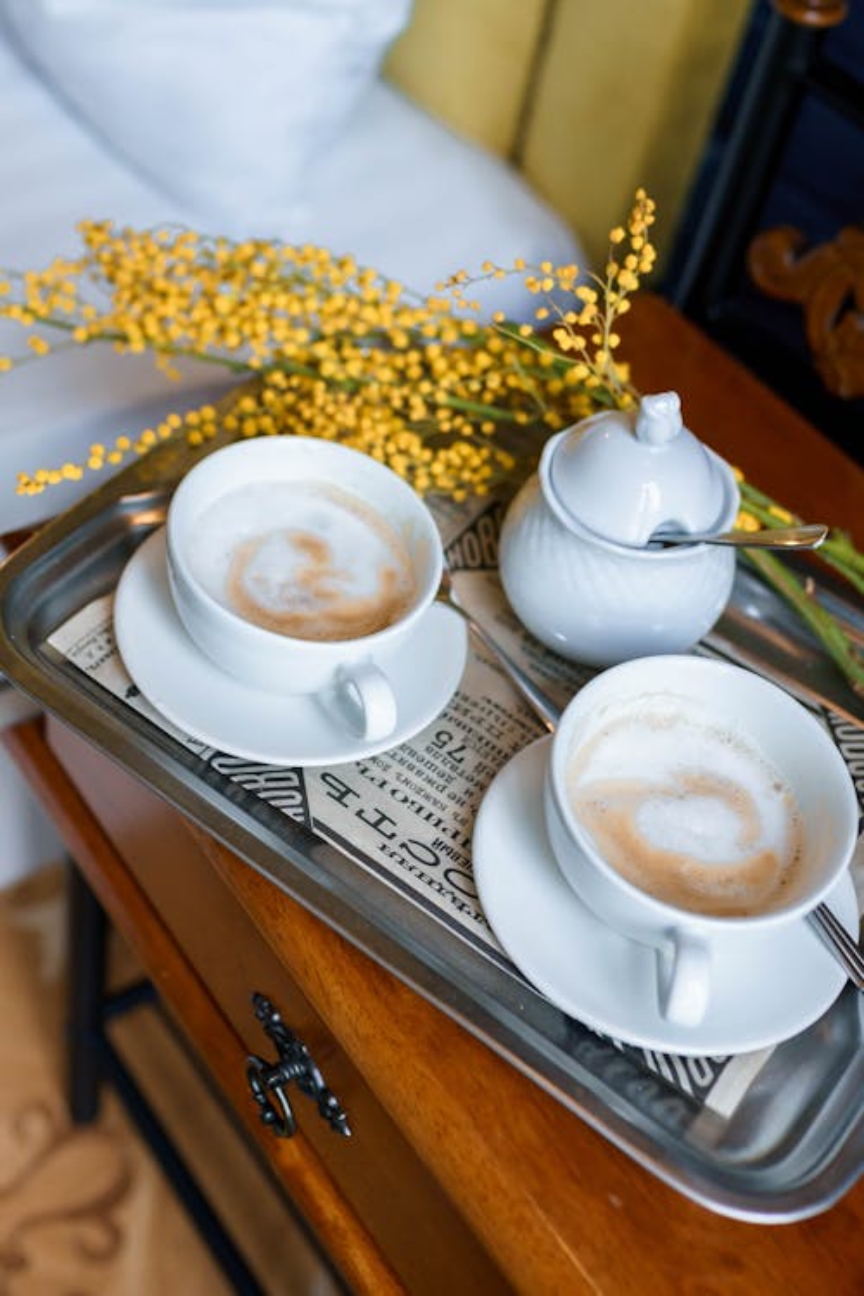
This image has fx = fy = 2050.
Q: I need to know: is the sugar bowl lid at pixel (636, 474) over 600 millimeters from the camera? Return a boolean.
A: true
Q: how far away is the white ceramic saucer at pixel (622, 963) from the camera in this shot
Report lengths in millimeters.
A: I'd estimate 773 millimeters.
Q: For this image, determine the depth of the white ceramic teacup at pixel (265, 643). Report lengths in millimeters.
A: It's 801 millimeters away.
Q: How far does the camera sit from the sugar bowl at pixel (614, 538), in millimeters?
A: It's 827 millimeters away.
